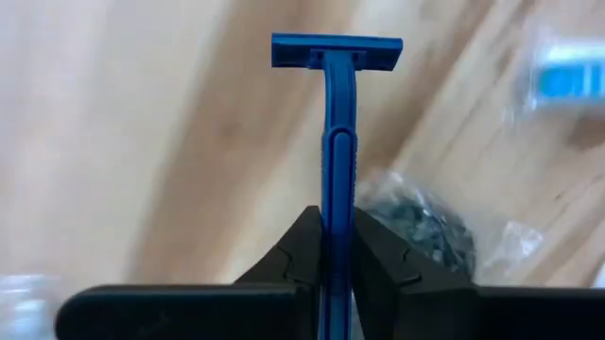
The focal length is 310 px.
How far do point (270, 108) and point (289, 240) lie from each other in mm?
64

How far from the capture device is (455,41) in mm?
116

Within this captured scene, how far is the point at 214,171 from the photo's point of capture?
133 mm

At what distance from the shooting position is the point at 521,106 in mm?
123

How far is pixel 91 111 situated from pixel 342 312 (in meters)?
0.12

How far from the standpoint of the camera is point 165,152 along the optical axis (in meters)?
0.13

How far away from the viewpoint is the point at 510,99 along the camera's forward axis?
12.2 centimetres

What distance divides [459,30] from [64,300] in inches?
8.76

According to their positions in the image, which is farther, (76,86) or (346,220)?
(76,86)

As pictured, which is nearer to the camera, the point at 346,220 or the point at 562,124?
the point at 346,220

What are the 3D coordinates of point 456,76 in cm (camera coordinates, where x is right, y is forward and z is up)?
(6.0, 12.0, 3.8)

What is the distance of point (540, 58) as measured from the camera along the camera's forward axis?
116mm

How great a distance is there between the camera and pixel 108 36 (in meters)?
0.12

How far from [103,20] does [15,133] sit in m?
0.06

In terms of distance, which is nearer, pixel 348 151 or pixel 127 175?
pixel 348 151

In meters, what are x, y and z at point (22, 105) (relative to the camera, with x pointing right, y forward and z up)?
(-0.117, 0.125, 0.028)

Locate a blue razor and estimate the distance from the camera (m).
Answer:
[337,142], 0.082 m

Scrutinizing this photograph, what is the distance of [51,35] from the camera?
0.12m
